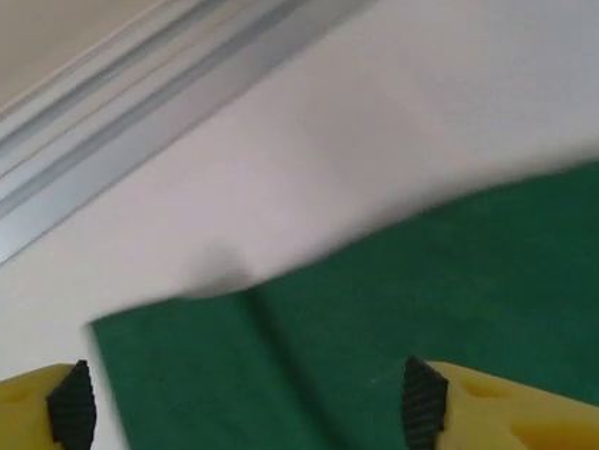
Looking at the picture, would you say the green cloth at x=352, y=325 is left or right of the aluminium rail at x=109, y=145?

right

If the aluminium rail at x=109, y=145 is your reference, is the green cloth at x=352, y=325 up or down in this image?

down

